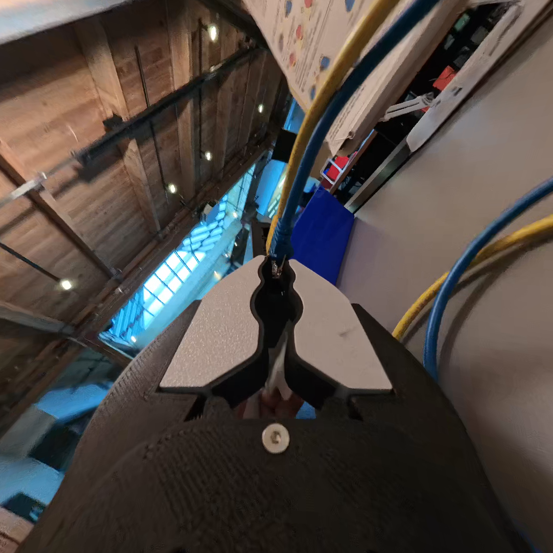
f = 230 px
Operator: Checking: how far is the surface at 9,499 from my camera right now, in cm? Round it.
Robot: 302cm.
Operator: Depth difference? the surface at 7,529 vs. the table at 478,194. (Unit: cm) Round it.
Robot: 33cm.
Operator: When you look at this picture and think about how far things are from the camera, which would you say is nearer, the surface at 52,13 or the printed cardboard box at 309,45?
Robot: The printed cardboard box at 309,45.
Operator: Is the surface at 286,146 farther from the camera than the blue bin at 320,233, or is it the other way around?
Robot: The surface at 286,146.
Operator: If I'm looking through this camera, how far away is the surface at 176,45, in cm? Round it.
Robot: 305cm.
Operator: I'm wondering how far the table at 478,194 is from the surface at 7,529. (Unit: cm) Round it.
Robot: 103cm.
